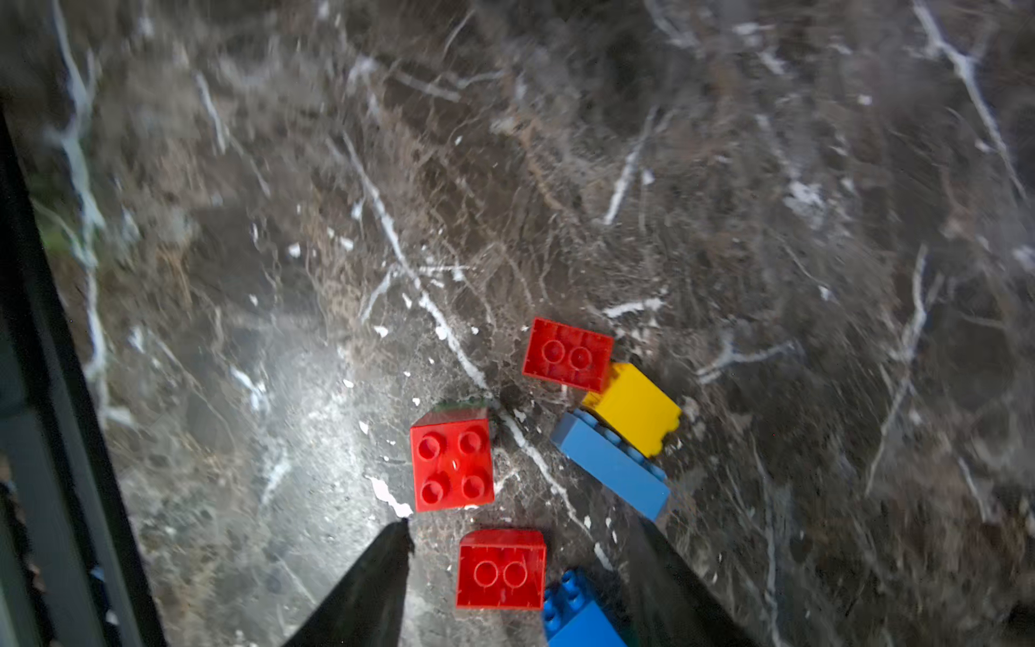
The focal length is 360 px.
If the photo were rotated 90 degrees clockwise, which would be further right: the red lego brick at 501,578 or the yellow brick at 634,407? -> the yellow brick
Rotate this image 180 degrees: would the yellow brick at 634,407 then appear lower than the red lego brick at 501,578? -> yes
